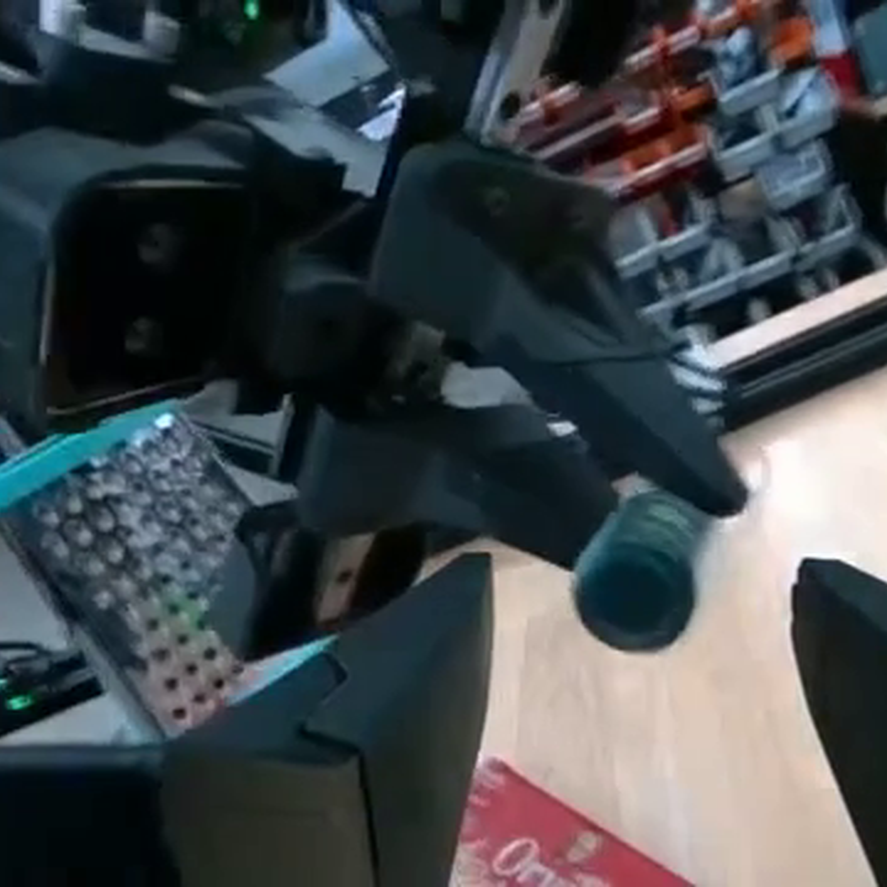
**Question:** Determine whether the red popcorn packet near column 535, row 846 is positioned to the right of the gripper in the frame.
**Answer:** Nope

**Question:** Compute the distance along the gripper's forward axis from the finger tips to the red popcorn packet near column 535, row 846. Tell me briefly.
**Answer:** 5.0 in ahead.

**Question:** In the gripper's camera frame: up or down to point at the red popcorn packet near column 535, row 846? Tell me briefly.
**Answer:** Down, as the camera sees it.

